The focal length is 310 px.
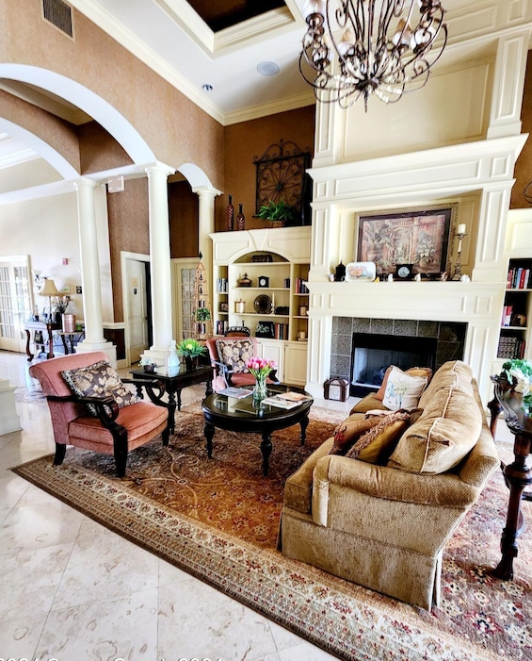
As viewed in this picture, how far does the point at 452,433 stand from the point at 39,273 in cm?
826

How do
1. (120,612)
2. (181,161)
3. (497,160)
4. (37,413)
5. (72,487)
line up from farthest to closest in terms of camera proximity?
(181,161) → (37,413) → (497,160) → (72,487) → (120,612)

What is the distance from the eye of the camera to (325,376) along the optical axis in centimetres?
442

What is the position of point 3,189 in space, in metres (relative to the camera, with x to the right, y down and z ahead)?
(-5.53, -3.00, 6.78)

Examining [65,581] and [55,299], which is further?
[55,299]

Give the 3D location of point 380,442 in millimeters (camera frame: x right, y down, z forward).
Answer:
(574, 553, 1534)

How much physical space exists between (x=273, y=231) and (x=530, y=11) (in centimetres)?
352

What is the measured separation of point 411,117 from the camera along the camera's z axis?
12.3 feet

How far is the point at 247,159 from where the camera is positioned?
17.5ft

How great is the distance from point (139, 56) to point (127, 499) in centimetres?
486

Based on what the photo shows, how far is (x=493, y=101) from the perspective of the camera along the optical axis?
10.5 feet

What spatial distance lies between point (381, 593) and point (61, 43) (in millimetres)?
5083

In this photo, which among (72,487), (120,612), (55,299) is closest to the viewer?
(120,612)

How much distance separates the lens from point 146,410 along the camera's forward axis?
8.99ft

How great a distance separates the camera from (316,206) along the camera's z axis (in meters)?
4.16

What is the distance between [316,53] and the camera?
2.27m

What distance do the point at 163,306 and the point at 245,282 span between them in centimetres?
137

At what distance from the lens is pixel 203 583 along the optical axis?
1611 mm

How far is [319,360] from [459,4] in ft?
14.0

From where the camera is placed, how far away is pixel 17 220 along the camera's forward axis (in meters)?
7.24

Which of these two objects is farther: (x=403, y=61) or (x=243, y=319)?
(x=243, y=319)

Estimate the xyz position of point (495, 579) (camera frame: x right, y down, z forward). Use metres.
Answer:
(1.21, 1.30, 1.61)

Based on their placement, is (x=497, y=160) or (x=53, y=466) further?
(x=497, y=160)
